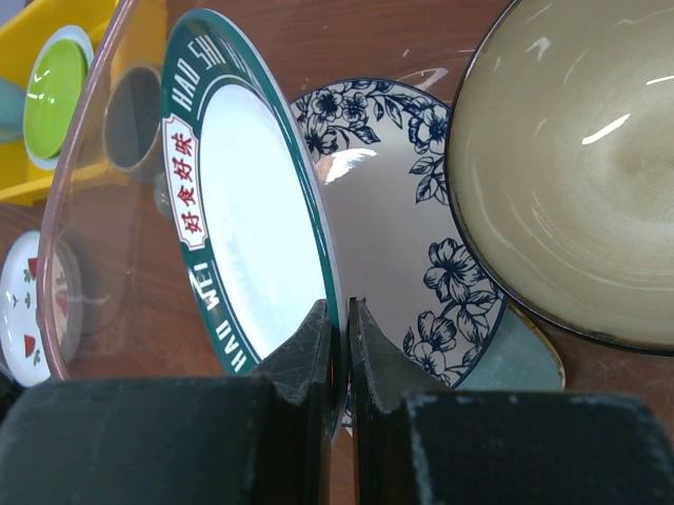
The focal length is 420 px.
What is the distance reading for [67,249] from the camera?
0.837ft

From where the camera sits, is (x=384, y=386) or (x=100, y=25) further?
(x=100, y=25)

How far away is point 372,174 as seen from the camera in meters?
0.26

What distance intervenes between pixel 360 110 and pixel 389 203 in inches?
2.43

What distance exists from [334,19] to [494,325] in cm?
28.0

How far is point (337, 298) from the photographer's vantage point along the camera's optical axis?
0.12 meters

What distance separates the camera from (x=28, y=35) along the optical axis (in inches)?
22.17

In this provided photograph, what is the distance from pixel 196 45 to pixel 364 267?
0.15m

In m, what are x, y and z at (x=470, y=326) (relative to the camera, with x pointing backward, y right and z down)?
(-0.221, 0.067, 0.036)

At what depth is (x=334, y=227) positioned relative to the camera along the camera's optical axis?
0.28 m

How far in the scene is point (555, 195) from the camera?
0.16 m

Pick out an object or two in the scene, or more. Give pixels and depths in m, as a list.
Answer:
- mint-green tray (528, 358): 0.220 m
- blue-patterned plate (410, 233): 0.250 m
- tan bowl (579, 178): 0.162 m

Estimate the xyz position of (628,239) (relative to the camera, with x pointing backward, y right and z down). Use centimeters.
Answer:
(-15.1, 10.4, -0.7)

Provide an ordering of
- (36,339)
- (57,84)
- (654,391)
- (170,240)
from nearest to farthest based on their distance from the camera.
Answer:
(654,391)
(170,240)
(57,84)
(36,339)

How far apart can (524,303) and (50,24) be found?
682 mm

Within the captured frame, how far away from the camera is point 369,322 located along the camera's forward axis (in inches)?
4.62

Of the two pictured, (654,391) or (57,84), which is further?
(57,84)

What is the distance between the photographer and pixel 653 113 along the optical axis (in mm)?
154
